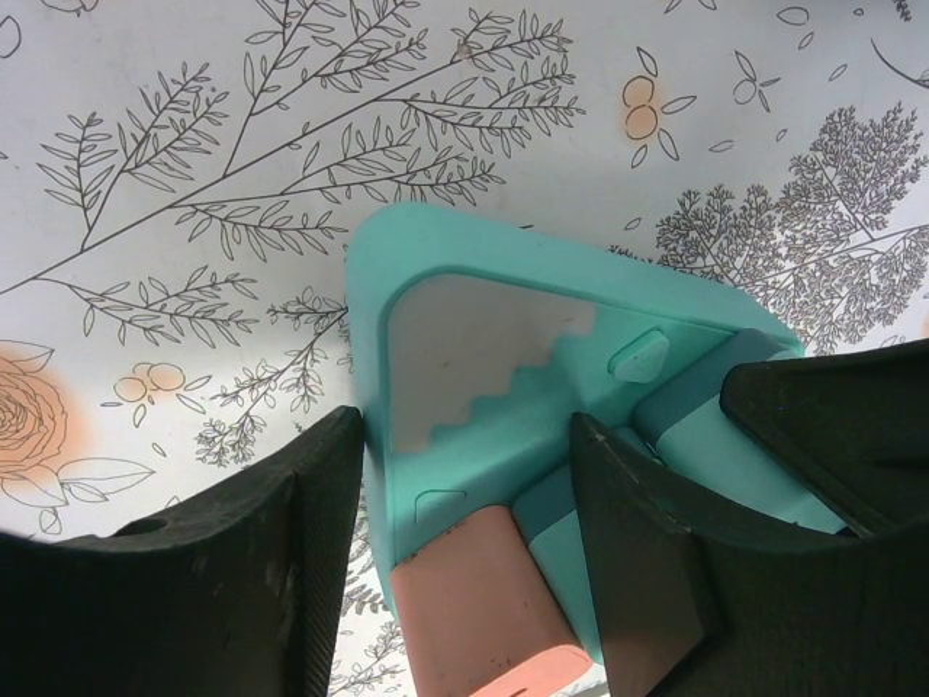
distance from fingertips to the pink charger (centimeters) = 5
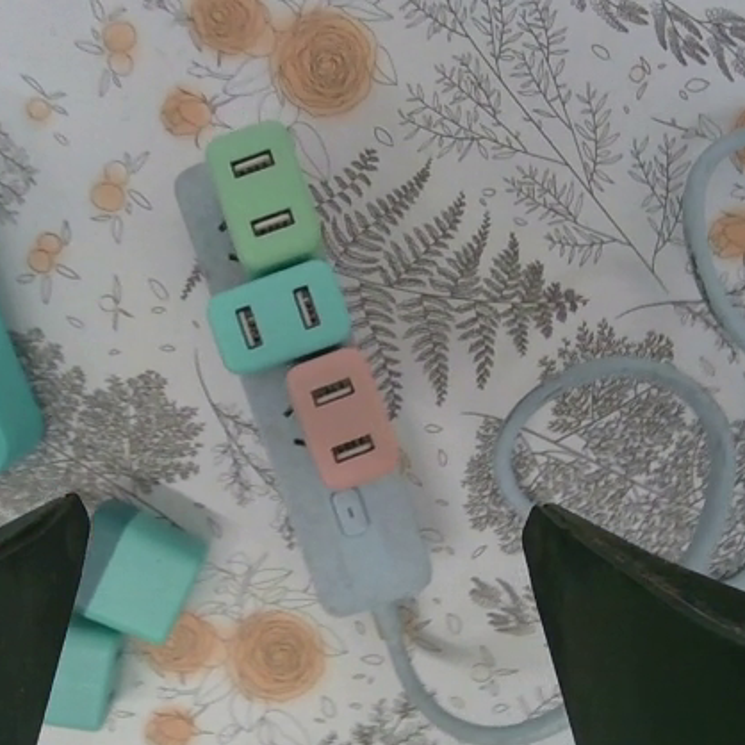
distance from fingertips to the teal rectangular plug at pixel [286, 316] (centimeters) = 8
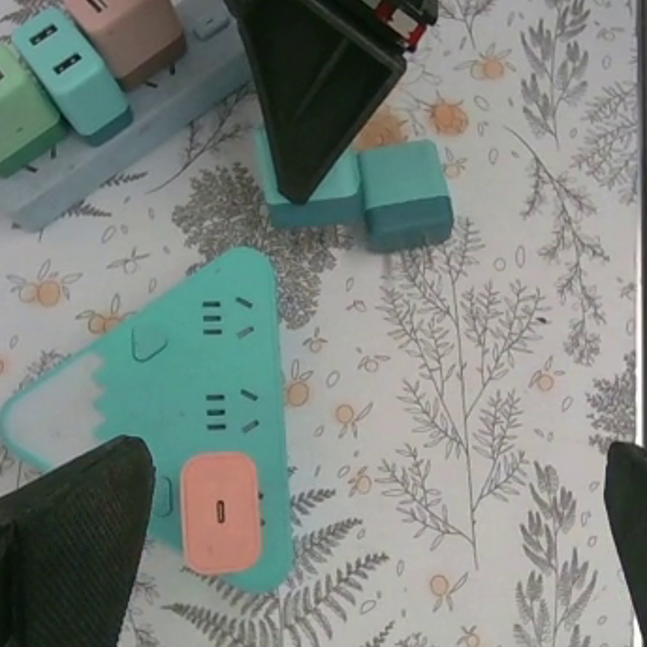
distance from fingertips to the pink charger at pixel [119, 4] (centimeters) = 26
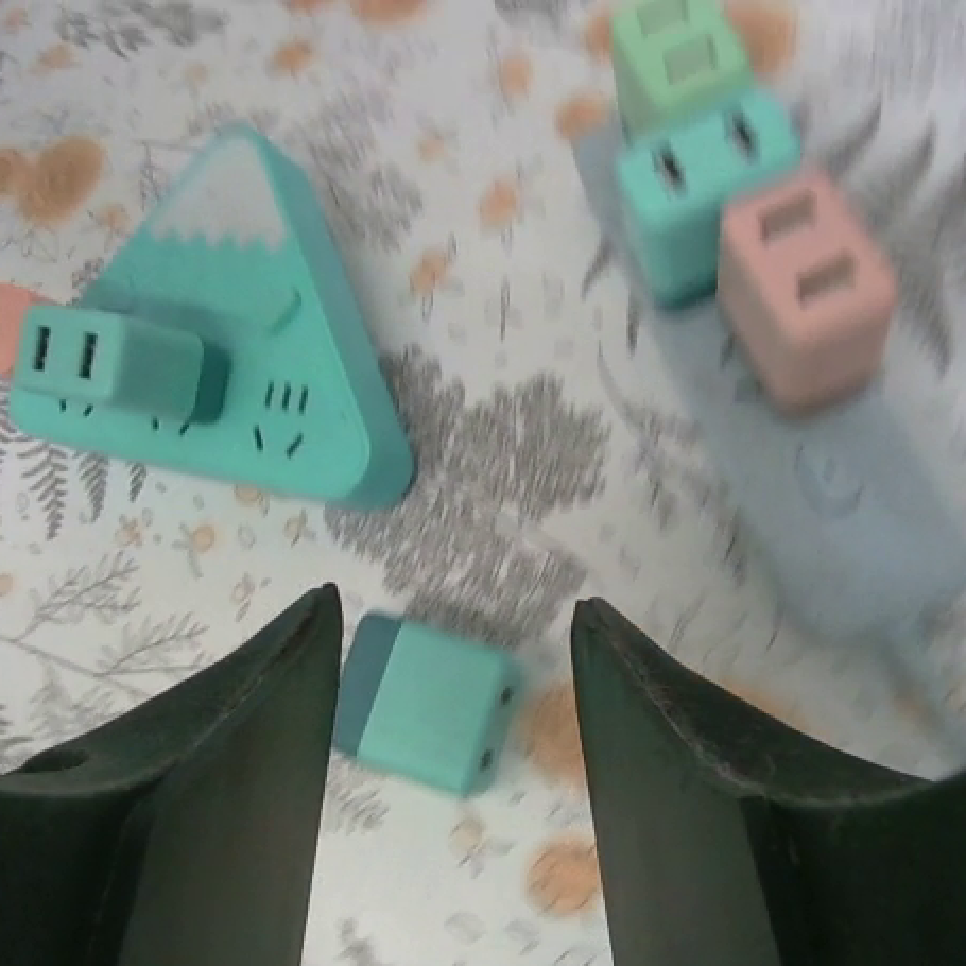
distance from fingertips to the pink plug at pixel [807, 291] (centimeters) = 11
